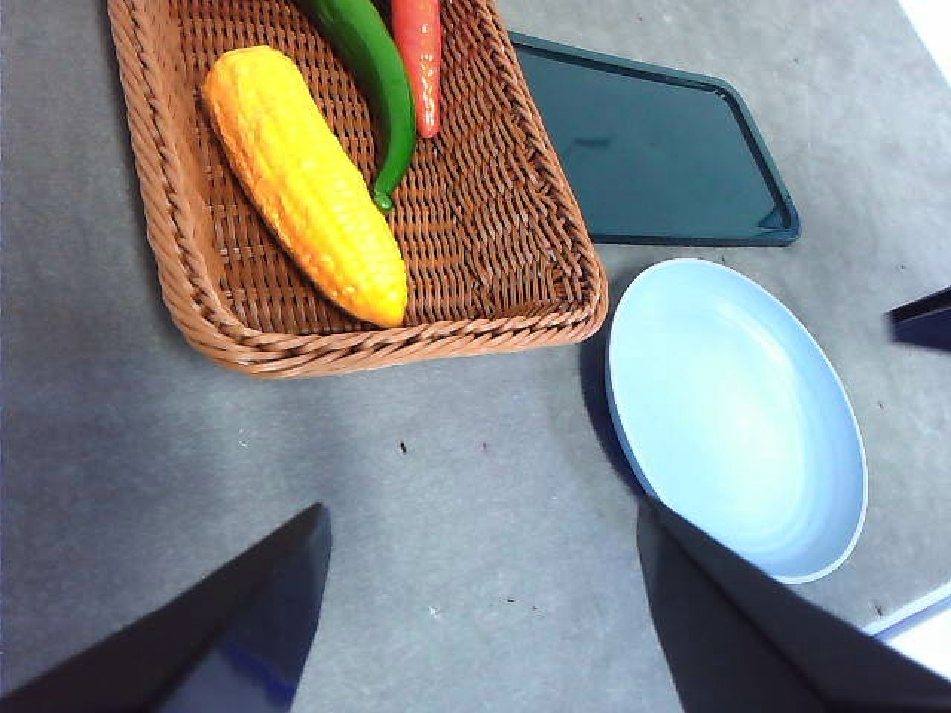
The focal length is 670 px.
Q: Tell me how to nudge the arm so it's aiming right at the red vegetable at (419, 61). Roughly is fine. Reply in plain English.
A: Lining the jaws up with the red vegetable at (419, 61) requires a translation of 4 cm left and 9 cm up.
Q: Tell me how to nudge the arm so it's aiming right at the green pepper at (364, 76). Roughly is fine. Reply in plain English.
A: Lining the jaws up with the green pepper at (364, 76) requires a translation of 7 cm left and 9 cm up.
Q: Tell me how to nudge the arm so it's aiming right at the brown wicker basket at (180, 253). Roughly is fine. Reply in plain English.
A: Lining the jaws up with the brown wicker basket at (180, 253) requires a translation of 11 cm left and 2 cm up.
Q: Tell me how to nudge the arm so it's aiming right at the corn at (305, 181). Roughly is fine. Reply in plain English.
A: Lining the jaws up with the corn at (305, 181) requires a translation of 8 cm left and 4 cm up.
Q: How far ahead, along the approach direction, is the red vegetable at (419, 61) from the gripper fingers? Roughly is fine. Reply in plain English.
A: Along the gripper's pointing direction, the red vegetable at (419, 61) lies ahead of the fingertips by 30 cm.
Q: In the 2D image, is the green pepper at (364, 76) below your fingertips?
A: No.
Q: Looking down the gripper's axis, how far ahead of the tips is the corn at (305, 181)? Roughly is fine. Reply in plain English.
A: The axial distance from the jaws to the corn at (305, 181) is 18 cm.
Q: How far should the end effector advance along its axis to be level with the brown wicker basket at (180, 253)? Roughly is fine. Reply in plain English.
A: The brown wicker basket at (180, 253) lies ahead of the gripper tips, along the gripper axis, by 12 cm.
